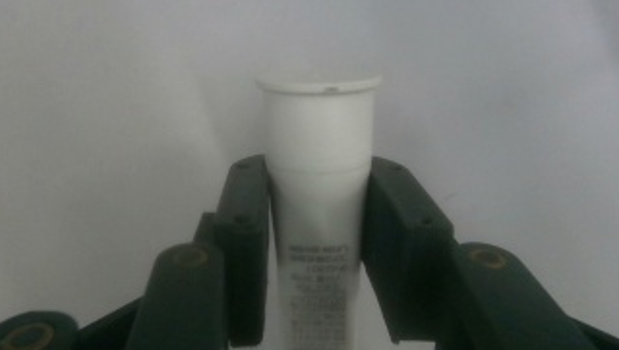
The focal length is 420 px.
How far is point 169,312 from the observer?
53mm

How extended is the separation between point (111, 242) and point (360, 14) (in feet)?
0.344

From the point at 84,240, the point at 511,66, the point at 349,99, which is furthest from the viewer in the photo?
the point at 511,66

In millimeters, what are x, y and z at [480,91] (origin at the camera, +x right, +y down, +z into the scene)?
(56, -27, 141)

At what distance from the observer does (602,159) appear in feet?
0.485

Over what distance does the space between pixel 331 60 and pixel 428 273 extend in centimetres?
8.3

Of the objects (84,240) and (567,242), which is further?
(567,242)

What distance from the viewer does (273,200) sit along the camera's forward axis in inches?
3.04

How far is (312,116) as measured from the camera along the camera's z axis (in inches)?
2.66

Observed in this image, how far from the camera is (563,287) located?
145 millimetres

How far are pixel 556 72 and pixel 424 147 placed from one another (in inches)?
2.08

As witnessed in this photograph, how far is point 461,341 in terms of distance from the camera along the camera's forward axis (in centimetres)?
6.3

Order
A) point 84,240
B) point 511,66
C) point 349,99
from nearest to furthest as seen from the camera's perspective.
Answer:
point 349,99
point 84,240
point 511,66

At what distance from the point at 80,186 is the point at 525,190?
0.461 feet

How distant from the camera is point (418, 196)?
7.7cm

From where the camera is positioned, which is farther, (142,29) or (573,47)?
(573,47)

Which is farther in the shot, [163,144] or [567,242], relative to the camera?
[567,242]

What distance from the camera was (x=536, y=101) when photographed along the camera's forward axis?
0.144 m

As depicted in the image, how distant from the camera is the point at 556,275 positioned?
0.145 m

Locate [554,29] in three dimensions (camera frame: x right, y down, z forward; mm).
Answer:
(82, -49, 145)

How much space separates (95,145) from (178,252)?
73mm

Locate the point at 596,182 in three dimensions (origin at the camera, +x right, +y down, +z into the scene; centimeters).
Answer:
(9.5, 0.2, 14.7)

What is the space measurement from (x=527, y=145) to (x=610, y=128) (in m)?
0.031
